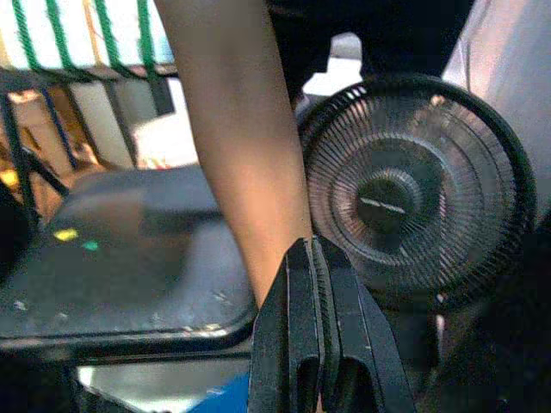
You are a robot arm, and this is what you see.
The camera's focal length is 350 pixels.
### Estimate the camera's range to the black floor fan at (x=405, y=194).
Maybe 19.7 inches.

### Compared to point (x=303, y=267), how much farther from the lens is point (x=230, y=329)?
14.4 inches behind.

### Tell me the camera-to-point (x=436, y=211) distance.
I'd estimate 19.6 inches.

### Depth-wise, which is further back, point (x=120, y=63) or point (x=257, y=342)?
Point (x=120, y=63), I'd say.

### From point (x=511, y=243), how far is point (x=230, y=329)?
The distance is about 15.3 inches.

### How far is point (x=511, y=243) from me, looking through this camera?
It's roughly 18.1 inches from the lens.

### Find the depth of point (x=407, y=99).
17.8 inches, roughly.

